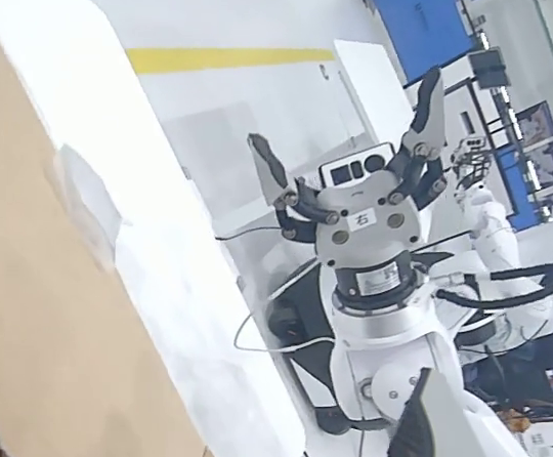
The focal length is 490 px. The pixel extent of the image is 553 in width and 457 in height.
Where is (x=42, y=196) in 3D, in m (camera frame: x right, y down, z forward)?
(-0.092, -0.015, 0.188)

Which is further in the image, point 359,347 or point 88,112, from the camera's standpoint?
point 88,112

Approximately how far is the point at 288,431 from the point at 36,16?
1.761 ft

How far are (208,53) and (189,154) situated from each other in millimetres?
705

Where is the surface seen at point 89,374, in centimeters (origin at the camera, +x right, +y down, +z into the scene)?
(-6.9, 5.3, 17.1)

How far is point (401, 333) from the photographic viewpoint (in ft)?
1.293

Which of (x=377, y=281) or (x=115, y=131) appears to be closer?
(x=377, y=281)

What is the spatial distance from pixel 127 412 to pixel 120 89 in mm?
467

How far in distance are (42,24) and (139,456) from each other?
468mm

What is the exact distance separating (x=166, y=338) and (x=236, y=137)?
1947mm

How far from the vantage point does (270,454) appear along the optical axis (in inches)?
21.45

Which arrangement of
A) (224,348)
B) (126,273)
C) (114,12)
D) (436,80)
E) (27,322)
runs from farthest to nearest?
(114,12)
(224,348)
(126,273)
(436,80)
(27,322)

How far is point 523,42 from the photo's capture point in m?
6.668

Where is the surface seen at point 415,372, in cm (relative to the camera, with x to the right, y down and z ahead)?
(11.1, 11.4, 40.2)

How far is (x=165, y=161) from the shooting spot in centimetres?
59.4

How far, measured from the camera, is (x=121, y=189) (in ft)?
1.651

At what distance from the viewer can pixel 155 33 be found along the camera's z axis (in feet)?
6.833

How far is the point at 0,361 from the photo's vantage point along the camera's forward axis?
139mm

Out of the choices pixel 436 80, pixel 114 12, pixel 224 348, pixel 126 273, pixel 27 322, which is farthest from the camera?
pixel 114 12

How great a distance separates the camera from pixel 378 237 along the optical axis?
14.85 inches

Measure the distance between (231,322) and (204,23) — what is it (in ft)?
7.372

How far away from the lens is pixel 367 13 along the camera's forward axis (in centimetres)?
648.6

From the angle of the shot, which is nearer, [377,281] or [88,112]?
[377,281]
